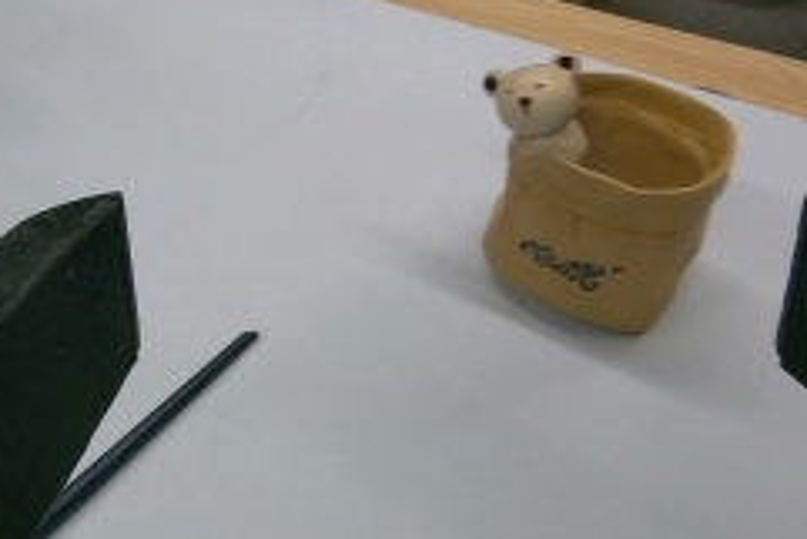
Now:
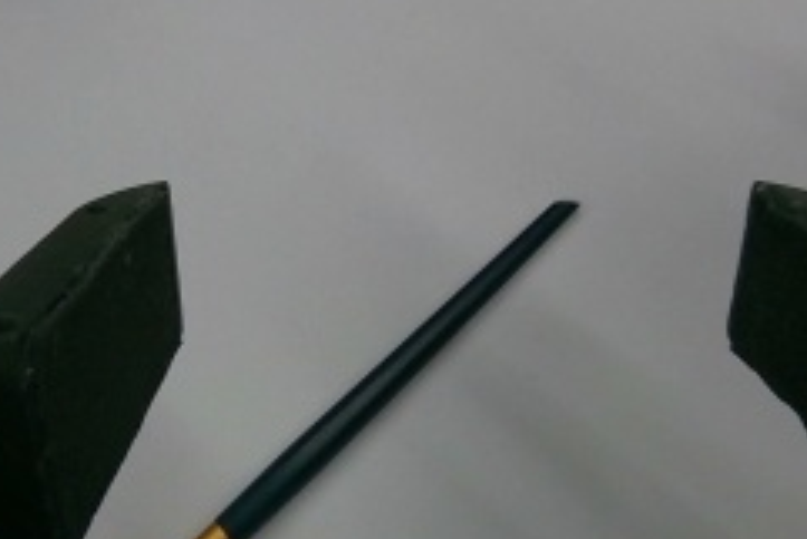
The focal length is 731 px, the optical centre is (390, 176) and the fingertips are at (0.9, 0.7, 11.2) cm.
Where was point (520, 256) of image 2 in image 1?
[208, 376]
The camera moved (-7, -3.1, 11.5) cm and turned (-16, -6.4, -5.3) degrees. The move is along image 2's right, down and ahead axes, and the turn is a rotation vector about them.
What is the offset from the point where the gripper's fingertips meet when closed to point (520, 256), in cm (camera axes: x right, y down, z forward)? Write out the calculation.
Match in image 1: (208, 376)
Lens distortion: small
With the camera's turn undone = (208, 376) rotated by (16, 6.4, 5.3) degrees = (290, 152)
Parallax in x = 290 - 520 = -230 px
Pixels from centre = 290 - 390 = -100 px
Depth = (focal length × move right - pixels from centre × move ahead) / parallax = (731 × (-7) - (-100) × 11.5) / (-230) = (-5117 - (-1150)) / (-230) = -3967 / (-230) = 17.2 cm
Right of the camera = (x - centre x) × depth / focal length = (520 - 390) × 17.2 / 731 = 3.1 cm
Down from the camera = (y - centre y) × depth / focal length = (256 - 176) × 17.2 / 731 = 1.9 cm
From the fingertips = (right, down, depth) - fingertips = (3.1, 1.9, 17.2) - (0.9, 0.7, 11.2) = (2.2, 1.2, 6.0) cm
If I closed now, would that point be between the fingertips? no
